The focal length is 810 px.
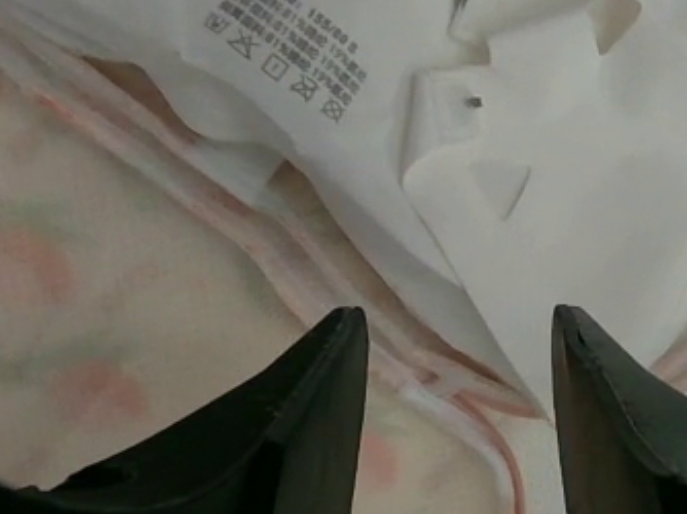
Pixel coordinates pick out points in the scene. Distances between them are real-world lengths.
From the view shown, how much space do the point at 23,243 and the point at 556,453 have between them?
0.183 metres

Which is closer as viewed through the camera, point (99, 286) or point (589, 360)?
point (589, 360)

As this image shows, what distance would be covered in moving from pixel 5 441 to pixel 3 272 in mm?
51

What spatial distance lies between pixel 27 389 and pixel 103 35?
0.356ft

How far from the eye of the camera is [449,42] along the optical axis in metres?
0.205

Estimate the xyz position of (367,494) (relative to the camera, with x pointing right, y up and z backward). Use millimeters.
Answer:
(8, -79, -270)

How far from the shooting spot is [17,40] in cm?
21.9

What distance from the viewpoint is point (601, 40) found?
20.9 centimetres

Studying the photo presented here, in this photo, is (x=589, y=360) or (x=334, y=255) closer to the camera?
(x=589, y=360)

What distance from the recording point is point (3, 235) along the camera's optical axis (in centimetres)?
23.9

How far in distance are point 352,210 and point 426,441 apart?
95mm

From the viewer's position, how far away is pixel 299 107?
0.198 meters

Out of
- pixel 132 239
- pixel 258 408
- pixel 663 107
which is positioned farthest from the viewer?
pixel 132 239

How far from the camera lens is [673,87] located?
0.689 ft

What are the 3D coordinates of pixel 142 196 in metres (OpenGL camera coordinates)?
(-0.057, 0.018, -0.242)

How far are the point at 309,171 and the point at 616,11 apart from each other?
0.093 metres

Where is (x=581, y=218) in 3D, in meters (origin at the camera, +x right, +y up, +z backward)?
(0.067, 0.011, -0.219)

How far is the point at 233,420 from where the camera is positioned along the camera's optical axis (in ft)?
0.309

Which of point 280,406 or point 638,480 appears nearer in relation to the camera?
point 638,480

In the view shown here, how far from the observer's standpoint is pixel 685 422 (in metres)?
0.087

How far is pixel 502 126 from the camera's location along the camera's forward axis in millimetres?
208

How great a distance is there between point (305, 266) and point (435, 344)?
0.046m

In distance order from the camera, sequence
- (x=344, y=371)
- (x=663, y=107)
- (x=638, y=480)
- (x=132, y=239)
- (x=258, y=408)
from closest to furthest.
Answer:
(x=638, y=480)
(x=258, y=408)
(x=344, y=371)
(x=663, y=107)
(x=132, y=239)
